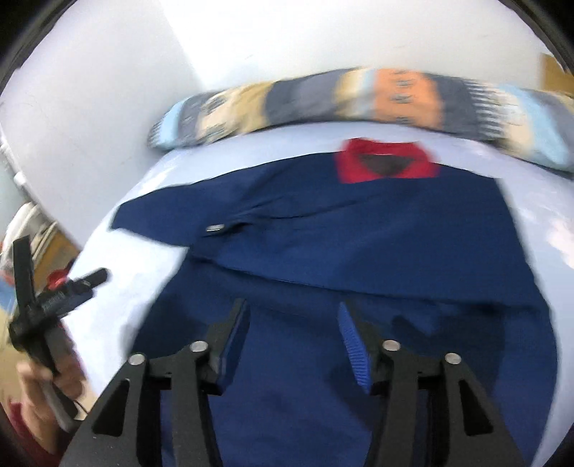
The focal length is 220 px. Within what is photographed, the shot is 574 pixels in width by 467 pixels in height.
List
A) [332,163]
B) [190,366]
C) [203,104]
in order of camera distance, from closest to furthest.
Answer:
[190,366] < [332,163] < [203,104]

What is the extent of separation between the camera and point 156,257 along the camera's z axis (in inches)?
15.26

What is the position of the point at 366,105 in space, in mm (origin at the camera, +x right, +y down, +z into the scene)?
(181, -340, 438)

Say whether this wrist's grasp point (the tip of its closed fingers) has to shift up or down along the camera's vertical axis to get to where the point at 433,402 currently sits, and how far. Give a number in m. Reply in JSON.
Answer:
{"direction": "down", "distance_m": 0.021}

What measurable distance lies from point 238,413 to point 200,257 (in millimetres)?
234

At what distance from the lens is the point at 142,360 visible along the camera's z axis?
2.37 inches

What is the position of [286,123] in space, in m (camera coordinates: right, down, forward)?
(-0.016, -0.359, 0.584)

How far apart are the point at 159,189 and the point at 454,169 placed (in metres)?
0.778

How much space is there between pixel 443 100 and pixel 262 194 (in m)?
0.479

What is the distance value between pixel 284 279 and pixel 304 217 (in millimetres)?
102

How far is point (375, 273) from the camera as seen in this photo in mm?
238

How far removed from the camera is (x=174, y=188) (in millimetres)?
515

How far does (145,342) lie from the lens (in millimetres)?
250

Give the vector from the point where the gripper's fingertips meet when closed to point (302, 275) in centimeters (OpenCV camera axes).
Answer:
(1.1, 0.0, 13.6)

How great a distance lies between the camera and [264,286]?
0.885 ft

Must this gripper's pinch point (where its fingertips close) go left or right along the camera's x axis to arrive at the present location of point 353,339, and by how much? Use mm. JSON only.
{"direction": "right", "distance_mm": 26}

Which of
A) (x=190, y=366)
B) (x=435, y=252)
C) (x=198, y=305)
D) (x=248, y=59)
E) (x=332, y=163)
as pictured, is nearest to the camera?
(x=190, y=366)

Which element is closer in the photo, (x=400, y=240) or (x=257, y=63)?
(x=400, y=240)

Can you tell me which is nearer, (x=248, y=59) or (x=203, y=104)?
(x=203, y=104)

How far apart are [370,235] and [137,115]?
103.2 cm

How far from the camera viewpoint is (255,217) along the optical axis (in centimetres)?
34.1

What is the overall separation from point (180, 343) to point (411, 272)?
299mm

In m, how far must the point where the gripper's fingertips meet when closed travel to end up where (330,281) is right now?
0.127

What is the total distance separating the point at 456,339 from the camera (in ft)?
0.531

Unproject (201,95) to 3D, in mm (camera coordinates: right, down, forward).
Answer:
(-362, -592, 671)

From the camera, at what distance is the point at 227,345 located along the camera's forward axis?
0.251 feet

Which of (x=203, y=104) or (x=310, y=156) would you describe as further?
(x=203, y=104)
